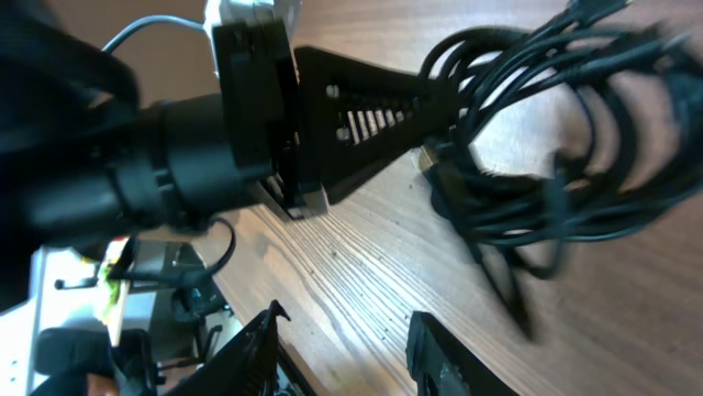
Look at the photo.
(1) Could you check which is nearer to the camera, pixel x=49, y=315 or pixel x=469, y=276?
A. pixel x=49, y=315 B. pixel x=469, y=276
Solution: B
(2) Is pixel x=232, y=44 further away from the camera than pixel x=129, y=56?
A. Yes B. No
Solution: B
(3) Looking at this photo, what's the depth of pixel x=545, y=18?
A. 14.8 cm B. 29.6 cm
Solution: B
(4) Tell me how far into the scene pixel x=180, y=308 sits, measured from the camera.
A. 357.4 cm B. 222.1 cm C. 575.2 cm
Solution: B
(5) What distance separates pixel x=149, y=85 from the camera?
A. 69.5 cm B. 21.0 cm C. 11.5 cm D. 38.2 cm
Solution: A
